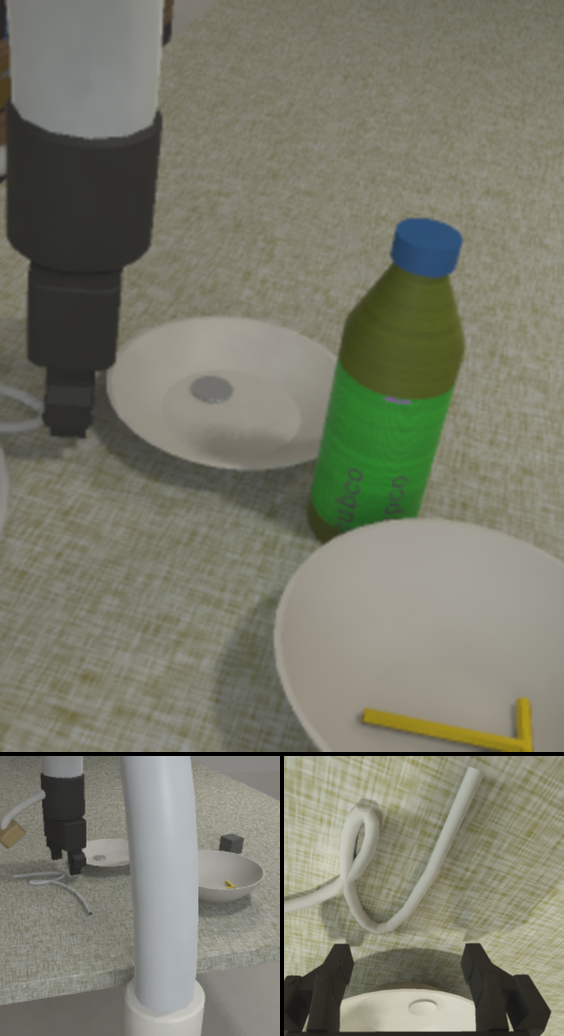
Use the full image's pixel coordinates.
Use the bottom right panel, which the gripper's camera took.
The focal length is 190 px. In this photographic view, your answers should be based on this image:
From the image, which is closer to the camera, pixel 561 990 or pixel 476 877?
pixel 476 877

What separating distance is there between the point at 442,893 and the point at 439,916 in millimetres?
16

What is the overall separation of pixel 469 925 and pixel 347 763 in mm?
104

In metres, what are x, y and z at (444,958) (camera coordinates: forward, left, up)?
(0.138, -0.014, -0.045)

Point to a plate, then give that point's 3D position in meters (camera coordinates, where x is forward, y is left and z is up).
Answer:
(398, 1012), at (0.169, 0.024, -0.106)

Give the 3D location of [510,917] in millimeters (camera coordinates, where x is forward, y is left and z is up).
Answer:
(122, -54, -13)

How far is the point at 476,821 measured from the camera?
0.282ft

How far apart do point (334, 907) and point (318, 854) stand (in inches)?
1.27

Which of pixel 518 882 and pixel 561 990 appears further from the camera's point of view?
pixel 561 990

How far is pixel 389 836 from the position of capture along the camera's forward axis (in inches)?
3.32

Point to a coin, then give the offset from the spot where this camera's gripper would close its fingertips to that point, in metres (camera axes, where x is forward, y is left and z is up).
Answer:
(422,1007), offset (0.050, -0.009, -0.062)

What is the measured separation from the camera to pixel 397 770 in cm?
7.1

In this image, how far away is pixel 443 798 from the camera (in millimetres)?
79

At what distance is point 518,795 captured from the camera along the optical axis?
82mm

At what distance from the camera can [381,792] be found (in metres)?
0.074

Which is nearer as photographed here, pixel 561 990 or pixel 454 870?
pixel 454 870

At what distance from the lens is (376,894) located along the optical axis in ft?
0.330

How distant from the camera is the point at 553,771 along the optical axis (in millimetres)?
79

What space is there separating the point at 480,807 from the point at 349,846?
0.059 metres
